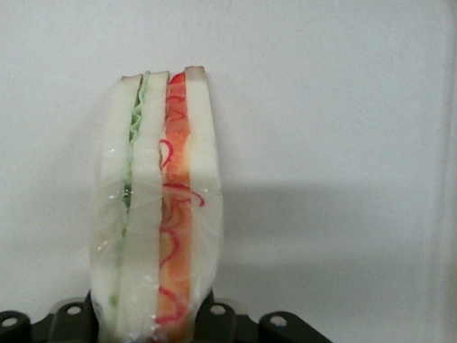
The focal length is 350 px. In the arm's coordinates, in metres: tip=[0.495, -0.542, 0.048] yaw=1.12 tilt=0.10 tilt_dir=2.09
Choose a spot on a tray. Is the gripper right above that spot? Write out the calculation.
Tray: at (347, 205)
Going straight down, the gripper lands at: (156, 281)
Offset right in the image ≈ 0.115 m
Offset up in the image ≈ 0.026 m
Image right, in the arm's axes = (cos(yaw), sin(yaw)) = (cos(1.12), sin(1.12)) = (0.436, 0.900)
Image up, in the arm's axes = (-sin(yaw), cos(yaw)) = (-0.900, 0.436)
Move = offset right × image right + offset up × image up = 0.115 × (0.436, 0.900) + 0.026 × (-0.900, 0.436) = (0.027, 0.115) m
Target = tip + move = (0.495, -0.542) + (0.027, 0.115) = (0.522, -0.427) m
Length of the move = √(0.027² + 0.115²) = 0.118 m
Lined up (within 0.02 m)? 0.118 ≥ 0.02, so no
